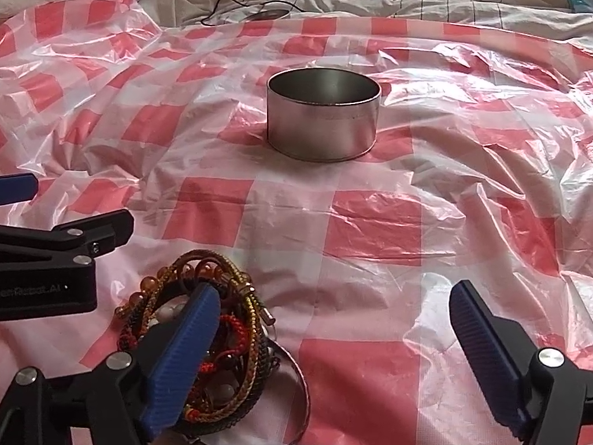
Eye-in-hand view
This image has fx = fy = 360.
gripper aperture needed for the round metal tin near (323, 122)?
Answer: 9.2cm
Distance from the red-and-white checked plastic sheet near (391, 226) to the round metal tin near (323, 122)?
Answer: 10.0cm
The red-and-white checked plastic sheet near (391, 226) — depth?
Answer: 21.8cm
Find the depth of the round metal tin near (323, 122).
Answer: 26.8cm
